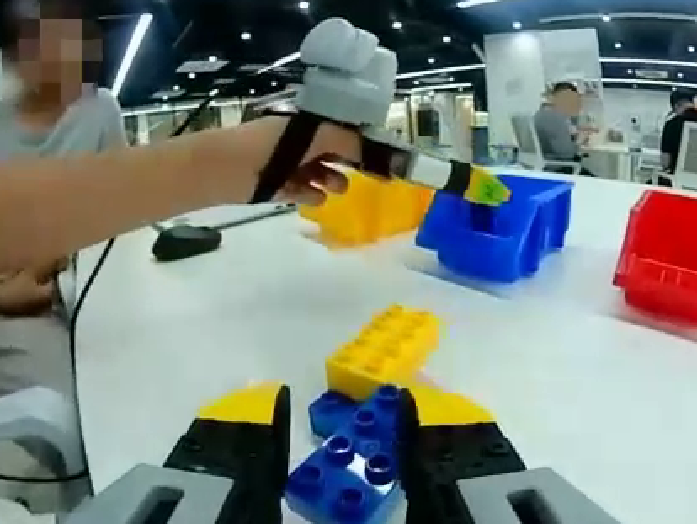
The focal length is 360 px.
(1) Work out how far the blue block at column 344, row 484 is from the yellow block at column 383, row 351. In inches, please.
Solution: 3.1 inches.
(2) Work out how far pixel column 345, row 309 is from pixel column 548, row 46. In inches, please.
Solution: 169.6 inches.
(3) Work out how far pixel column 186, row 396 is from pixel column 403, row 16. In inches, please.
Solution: 188.2 inches.
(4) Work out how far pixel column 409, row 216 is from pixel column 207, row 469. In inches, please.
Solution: 17.6 inches.
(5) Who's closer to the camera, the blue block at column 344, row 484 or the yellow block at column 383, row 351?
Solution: The blue block.
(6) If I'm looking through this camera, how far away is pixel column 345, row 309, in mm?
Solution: 294 millimeters.
